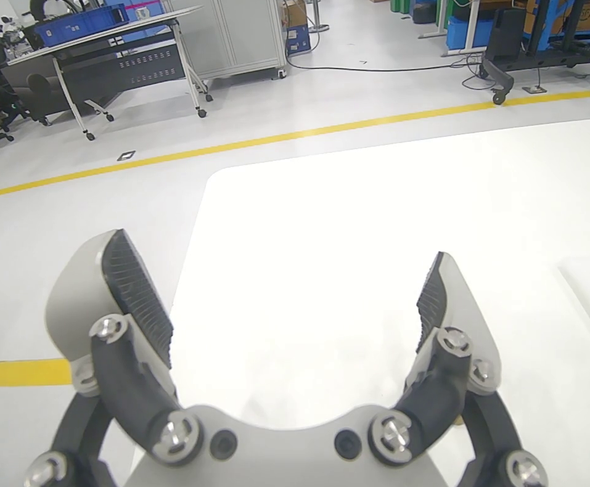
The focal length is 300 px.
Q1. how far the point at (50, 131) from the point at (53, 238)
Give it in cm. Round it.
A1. 192cm.

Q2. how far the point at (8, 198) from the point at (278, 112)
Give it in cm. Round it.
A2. 202cm.

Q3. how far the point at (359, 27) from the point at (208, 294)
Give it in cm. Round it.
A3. 427cm.

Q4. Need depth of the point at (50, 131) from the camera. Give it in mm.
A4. 2723mm.

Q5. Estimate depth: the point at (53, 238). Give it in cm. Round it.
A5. 153cm.

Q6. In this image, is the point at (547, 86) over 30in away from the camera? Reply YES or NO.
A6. YES.

